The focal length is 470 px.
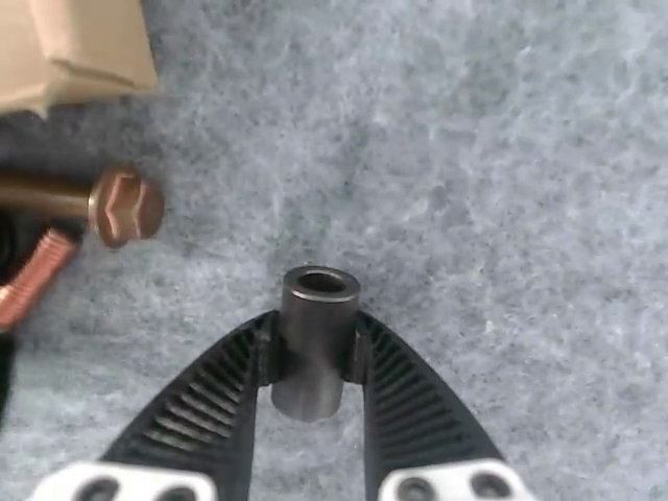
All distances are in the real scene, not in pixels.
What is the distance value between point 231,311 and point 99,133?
0.058m

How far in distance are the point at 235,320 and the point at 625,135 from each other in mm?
115

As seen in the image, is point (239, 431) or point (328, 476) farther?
point (328, 476)

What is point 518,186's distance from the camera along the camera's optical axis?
0.125m

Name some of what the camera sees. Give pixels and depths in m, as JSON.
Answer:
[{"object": "upright sleeve", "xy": [314, 356], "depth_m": 0.112}]

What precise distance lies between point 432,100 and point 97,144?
0.087 meters

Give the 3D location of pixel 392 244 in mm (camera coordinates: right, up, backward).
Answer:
(17, 0, -129)

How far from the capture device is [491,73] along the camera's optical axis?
0.118 m

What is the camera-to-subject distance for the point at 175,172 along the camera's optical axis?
4.93 inches

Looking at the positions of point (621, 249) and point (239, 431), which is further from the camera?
point (621, 249)

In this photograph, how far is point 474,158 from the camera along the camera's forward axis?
0.403 ft

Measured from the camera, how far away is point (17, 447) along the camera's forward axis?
146 mm

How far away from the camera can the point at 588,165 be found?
12.3 centimetres

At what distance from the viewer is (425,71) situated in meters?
0.118

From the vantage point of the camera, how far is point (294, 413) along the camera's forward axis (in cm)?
11.8

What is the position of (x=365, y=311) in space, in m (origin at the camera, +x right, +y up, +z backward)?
(0.010, -0.019, -0.134)

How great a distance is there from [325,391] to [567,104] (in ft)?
0.307

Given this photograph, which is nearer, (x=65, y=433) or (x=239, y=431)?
(x=239, y=431)
